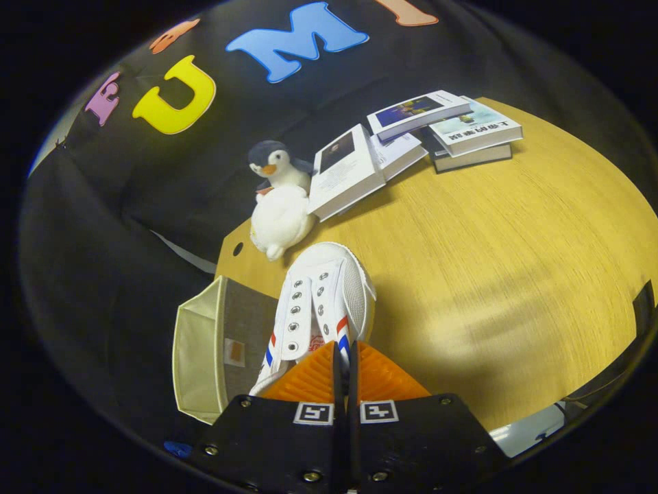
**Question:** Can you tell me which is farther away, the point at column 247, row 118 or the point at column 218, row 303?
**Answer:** the point at column 247, row 118

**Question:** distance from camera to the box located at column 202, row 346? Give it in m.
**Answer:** 0.356 m

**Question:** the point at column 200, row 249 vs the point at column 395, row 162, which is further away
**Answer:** the point at column 200, row 249

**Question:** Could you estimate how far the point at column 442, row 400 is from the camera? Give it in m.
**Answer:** 0.060 m

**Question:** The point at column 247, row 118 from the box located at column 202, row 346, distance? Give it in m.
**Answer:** 0.727 m

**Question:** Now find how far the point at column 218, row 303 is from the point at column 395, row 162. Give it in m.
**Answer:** 0.403 m

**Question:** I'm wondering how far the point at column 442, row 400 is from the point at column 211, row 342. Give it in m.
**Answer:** 0.452 m

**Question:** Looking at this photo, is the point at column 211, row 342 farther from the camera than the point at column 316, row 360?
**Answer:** yep

